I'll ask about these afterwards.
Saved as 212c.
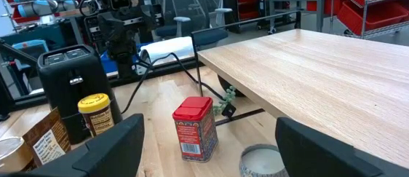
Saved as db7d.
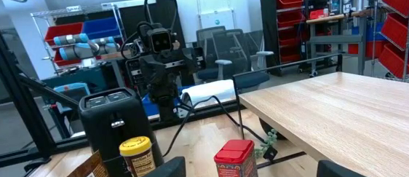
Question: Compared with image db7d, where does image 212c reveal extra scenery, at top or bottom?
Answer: Bottom.

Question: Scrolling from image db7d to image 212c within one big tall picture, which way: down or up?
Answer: Down.

